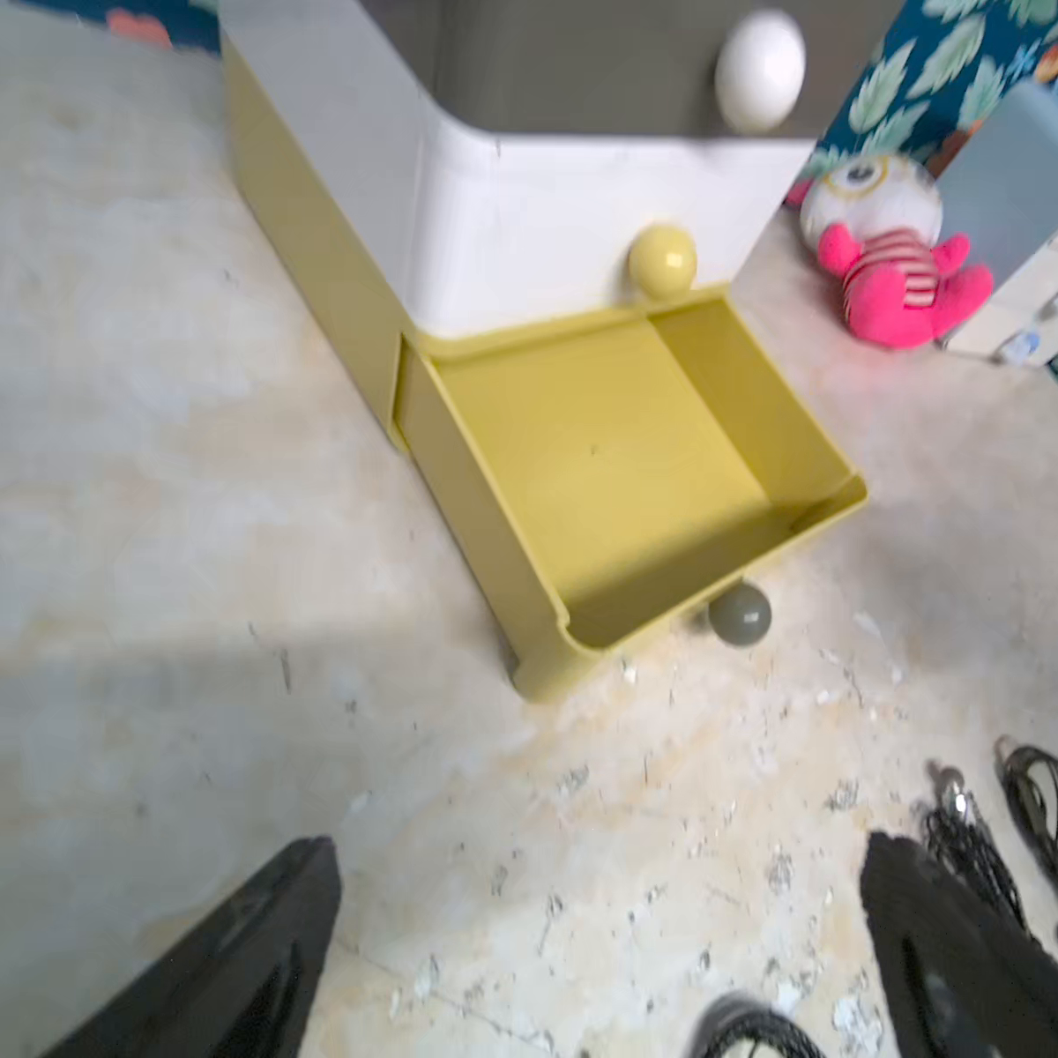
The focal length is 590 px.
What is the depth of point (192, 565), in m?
0.224
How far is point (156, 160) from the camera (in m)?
0.315
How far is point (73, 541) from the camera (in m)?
0.213
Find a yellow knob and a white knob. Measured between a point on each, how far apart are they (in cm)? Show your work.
Yellow knob: pixel (660, 255), depth: about 23.9 cm
White knob: pixel (760, 63), depth: about 18.4 cm
Gap in the image plane: about 4.2 cm
Depth gap = 23.9 - 18.4 = 5.5 cm
Straight-line distance = sqrt(gap in the image plane^2 + depth gap^2) = sqrt(4.2^2 + 5.5^2) = 6.9 cm
